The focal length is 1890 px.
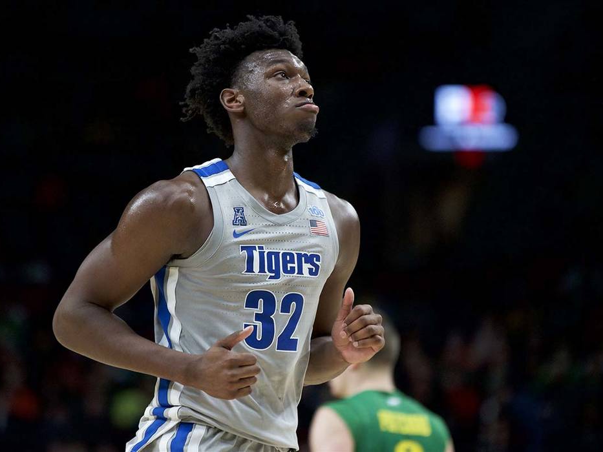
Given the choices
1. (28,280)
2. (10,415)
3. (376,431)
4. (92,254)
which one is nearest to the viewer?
(92,254)

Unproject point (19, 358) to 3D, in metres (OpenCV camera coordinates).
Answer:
(-2.91, 1.37, 19.55)

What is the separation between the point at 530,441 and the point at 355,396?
8192 mm

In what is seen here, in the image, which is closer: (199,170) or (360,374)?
(199,170)

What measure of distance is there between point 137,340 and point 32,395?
12801mm

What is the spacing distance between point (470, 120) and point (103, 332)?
1067 inches

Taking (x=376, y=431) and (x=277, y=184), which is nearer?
(x=277, y=184)

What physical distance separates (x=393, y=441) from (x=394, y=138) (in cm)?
2461

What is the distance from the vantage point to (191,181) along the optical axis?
21.5 feet

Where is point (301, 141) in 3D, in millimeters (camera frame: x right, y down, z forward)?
(0, -320, 7137)

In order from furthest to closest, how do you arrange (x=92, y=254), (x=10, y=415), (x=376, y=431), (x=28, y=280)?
(x=28, y=280) → (x=10, y=415) → (x=376, y=431) → (x=92, y=254)

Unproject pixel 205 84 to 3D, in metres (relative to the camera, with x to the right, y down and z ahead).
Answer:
(-0.39, -0.56, 7.57)

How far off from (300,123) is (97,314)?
3.92 feet

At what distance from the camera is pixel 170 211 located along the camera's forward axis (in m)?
6.24

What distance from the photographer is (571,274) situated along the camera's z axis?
22.1m

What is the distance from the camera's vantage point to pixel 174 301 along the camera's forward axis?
21.4ft

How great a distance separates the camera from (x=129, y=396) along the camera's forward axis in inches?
739

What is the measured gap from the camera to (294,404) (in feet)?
22.4

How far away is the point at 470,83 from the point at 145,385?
46.0 feet

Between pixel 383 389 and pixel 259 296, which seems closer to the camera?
pixel 259 296

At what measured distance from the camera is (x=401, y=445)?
9606 millimetres

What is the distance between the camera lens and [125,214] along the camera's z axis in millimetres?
6289

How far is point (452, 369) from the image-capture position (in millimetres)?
20255
